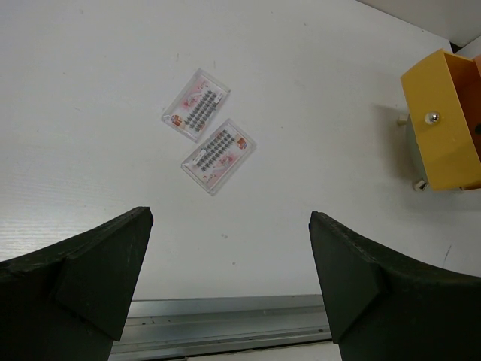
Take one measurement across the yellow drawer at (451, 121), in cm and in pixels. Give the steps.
Physical span ≈ 22.3 cm
Edge pixels: (434, 53), (468, 187)
Span in the image = sqrt((468 - 434)^2 + (187 - 53)^2) = 138 px
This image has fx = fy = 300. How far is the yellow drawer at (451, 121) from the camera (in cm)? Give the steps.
Distance from the camera = focal length * physical span / span in the image = 300 * 22.3 / 138 = 48.5 cm
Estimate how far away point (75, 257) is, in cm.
8.4
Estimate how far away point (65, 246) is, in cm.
9.2
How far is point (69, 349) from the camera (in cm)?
8.3
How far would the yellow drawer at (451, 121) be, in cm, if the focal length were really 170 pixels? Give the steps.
Distance from the camera = focal length * physical span / span in the image = 170 * 22.3 / 138 = 27.5 cm
